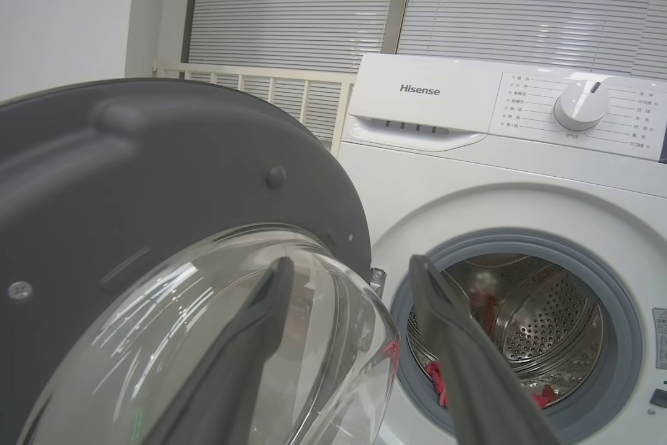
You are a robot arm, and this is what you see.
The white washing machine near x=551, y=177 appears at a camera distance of 37.1 centimeters.
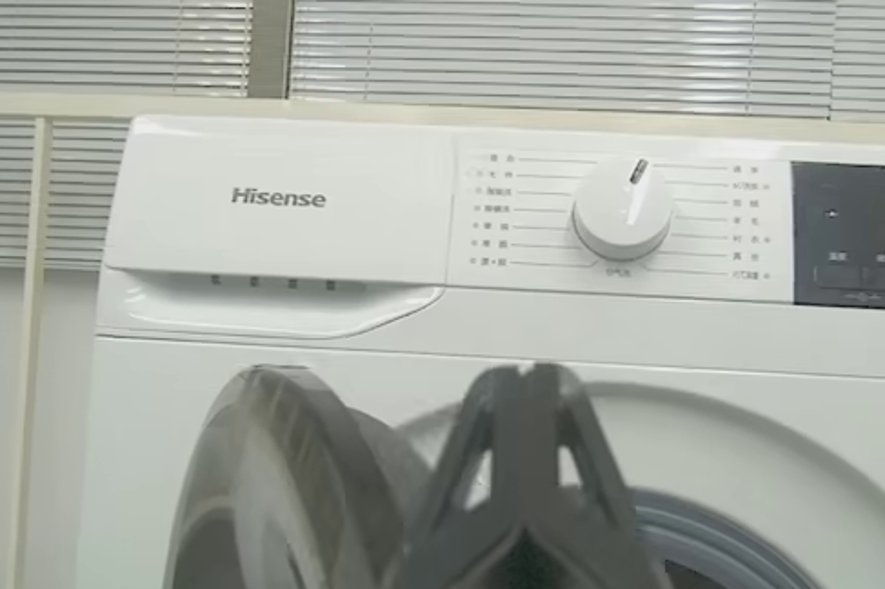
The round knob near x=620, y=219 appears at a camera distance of 47.5 centimeters.
